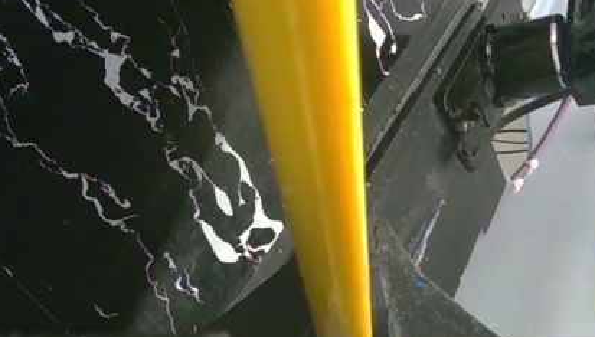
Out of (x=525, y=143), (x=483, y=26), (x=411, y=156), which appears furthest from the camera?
(x=525, y=143)

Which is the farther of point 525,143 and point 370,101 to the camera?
point 525,143

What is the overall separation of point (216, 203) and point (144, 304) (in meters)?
0.053

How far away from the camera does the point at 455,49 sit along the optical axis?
1.519 ft

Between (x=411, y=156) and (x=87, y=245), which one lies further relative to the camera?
(x=411, y=156)

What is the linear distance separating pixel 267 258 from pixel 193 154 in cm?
6.2

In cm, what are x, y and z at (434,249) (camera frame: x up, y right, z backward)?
(-5.4, 9.1, -40.6)

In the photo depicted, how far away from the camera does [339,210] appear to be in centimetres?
6.5

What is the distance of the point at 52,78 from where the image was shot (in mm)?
224

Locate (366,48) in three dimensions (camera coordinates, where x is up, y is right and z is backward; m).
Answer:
(0.072, 0.042, -0.372)

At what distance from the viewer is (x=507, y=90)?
1.550 feet

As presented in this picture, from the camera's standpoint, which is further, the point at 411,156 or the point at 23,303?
the point at 411,156

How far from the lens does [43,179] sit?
8.60 inches

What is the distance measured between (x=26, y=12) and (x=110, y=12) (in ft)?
0.105

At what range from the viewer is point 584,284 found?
64.7 centimetres

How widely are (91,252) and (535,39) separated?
0.358 m

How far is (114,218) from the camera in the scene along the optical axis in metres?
0.237

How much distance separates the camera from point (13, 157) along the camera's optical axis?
0.694 ft

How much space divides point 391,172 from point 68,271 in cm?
21.3

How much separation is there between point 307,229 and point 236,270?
0.216 metres

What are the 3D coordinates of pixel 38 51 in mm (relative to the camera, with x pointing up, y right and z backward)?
(40, -87, -221)

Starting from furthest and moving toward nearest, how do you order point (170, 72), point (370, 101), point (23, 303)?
point (370, 101) > point (170, 72) > point (23, 303)

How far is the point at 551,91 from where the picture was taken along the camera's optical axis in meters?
0.459
